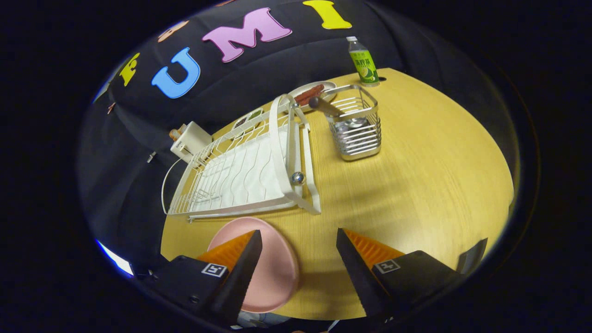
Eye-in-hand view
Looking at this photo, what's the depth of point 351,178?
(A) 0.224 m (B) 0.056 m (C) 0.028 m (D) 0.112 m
(A)
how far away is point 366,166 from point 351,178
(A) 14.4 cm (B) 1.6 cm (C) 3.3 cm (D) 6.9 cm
(C)
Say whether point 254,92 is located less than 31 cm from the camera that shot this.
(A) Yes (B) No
(B)
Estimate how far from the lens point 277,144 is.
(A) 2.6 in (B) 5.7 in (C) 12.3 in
(B)
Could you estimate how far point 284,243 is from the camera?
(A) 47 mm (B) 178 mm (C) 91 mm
(B)
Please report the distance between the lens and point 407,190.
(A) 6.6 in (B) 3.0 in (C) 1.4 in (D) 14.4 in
(A)
